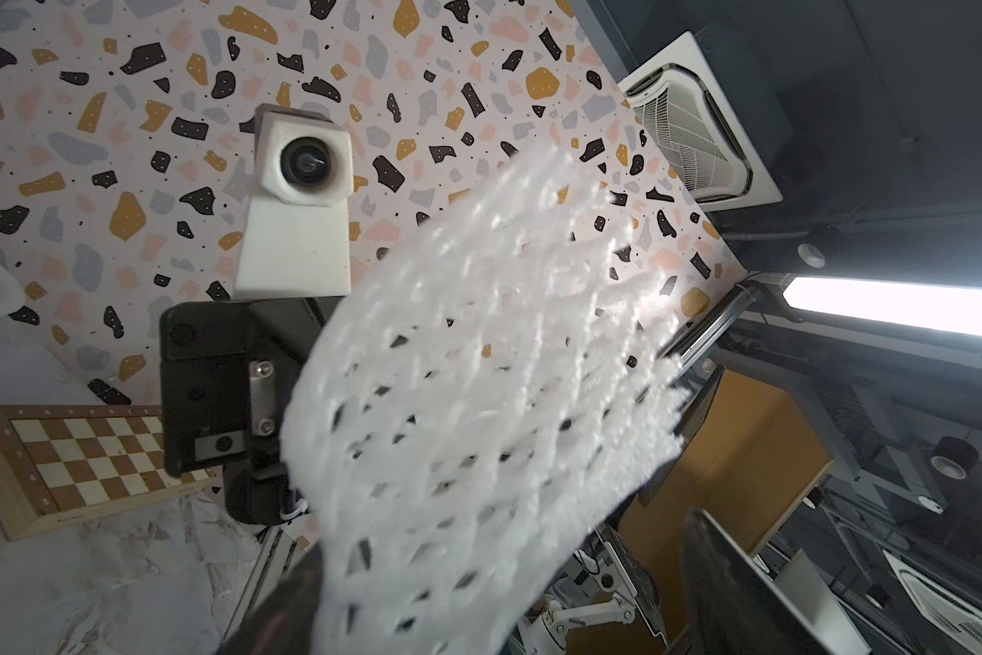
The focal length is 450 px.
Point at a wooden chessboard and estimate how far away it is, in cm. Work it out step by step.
Position in the image: (66, 466)
Opposite edges: (71, 406), (100, 517)
Apparent size = sqrt((100 - 71)^2 + (517 - 406)^2) = 115 px
Actual size ≈ 12.2 cm
Distance from the camera = focal length * actual size / apparent size = 450 * 12.2 / 115 = 47.7 cm
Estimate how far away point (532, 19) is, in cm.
80.1
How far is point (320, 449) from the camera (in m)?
0.080
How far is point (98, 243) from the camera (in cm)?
62.0
